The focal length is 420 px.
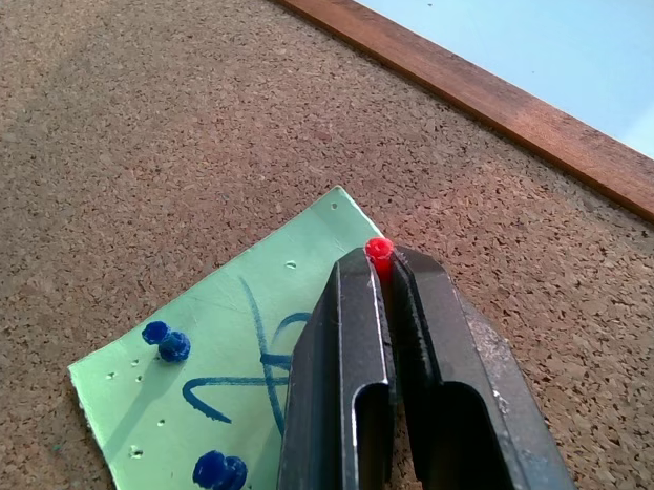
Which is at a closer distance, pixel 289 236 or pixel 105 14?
pixel 289 236

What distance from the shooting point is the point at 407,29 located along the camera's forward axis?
150 mm

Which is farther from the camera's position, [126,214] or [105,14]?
[105,14]

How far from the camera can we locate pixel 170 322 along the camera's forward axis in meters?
0.10

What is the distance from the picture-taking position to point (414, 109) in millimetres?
134

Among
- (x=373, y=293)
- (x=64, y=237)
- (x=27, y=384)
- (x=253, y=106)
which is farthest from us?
(x=253, y=106)

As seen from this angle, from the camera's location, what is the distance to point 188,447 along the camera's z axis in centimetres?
8.9

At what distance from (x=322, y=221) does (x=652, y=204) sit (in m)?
0.09

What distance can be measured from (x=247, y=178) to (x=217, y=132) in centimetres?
2.3

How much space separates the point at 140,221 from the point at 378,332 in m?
0.08

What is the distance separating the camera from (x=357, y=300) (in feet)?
0.25

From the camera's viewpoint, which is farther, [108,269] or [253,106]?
[253,106]

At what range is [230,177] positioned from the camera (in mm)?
125

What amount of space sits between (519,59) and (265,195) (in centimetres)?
9.9

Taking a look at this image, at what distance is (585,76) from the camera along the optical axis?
0.436 ft

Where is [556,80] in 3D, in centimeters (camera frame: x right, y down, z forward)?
(7.5, -5.4, 13.3)

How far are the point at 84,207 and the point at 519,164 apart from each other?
13.0cm

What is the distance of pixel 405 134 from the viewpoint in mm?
129

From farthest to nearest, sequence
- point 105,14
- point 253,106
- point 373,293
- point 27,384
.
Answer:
1. point 105,14
2. point 253,106
3. point 27,384
4. point 373,293

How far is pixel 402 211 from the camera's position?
11.5 cm

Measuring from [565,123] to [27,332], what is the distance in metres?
0.16

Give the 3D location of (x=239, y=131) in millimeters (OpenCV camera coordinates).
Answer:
(-28, -37, 134)

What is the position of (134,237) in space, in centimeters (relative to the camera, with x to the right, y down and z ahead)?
(-5.5, -0.2, 11.7)
